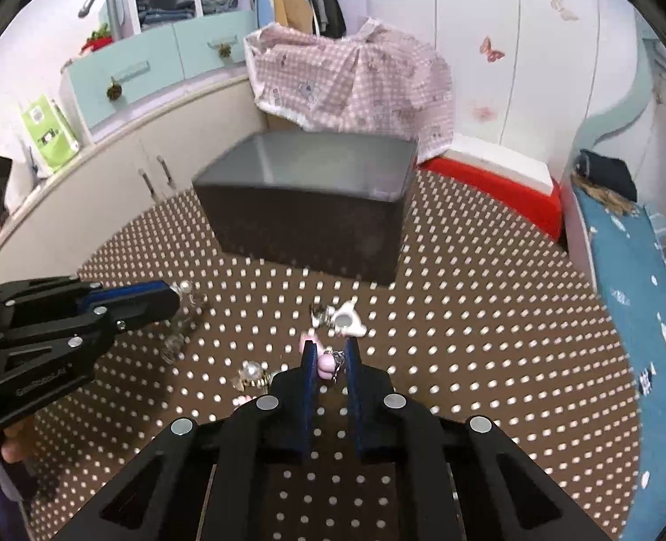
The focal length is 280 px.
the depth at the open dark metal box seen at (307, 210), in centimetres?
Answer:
15.4 centimetres
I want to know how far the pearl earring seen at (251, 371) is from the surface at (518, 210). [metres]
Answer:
1.237 metres
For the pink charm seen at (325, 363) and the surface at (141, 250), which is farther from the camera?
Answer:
the surface at (141, 250)
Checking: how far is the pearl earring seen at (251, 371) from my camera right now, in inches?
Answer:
5.4 inches
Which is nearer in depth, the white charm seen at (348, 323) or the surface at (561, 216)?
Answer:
the white charm seen at (348, 323)
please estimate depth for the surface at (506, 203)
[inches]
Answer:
39.5 inches
